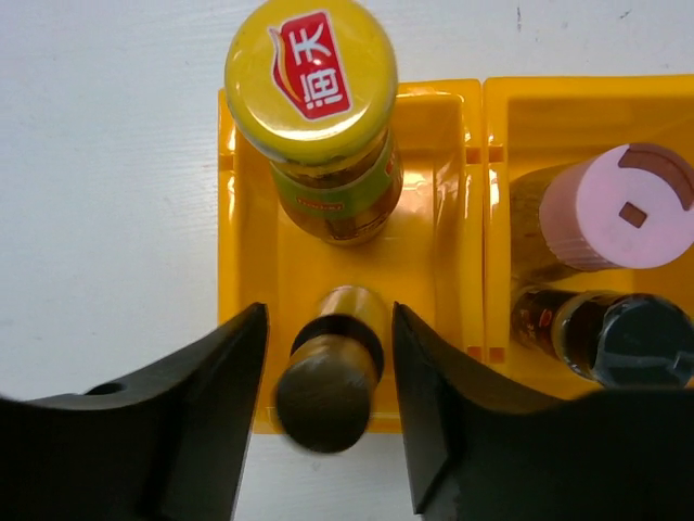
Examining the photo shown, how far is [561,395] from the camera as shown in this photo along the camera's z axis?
0.24 meters

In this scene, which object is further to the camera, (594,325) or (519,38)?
(519,38)

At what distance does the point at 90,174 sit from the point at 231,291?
6.20 inches

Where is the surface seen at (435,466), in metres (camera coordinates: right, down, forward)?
(0.017, 0.038, 0.080)

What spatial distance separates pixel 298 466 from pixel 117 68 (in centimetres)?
28.3

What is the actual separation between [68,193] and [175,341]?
0.12 meters

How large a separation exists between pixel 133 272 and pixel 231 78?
0.23m

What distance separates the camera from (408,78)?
26.5 cm

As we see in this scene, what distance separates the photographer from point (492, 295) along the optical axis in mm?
188

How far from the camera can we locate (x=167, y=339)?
10.82 inches

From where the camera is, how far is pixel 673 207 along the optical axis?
151 mm

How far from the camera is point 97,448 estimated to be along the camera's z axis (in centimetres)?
5.0

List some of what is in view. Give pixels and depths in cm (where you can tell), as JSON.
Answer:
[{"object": "black-capped bottle", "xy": [629, 340], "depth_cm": 15.5}, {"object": "slim bottle", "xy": [326, 392], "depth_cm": 11.3}, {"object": "tray", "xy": [439, 207]}, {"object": "pink-capped bottle", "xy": [624, 207], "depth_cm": 15.2}, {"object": "yellow-capped bottle", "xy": [311, 88], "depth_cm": 7.8}]

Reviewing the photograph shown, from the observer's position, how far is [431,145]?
22.4 centimetres

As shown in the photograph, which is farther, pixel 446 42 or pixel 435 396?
pixel 446 42

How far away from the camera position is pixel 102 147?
275 millimetres

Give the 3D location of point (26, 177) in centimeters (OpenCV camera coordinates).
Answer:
(-21.3, -5.9, 27.8)

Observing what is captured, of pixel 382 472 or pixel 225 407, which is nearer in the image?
pixel 225 407
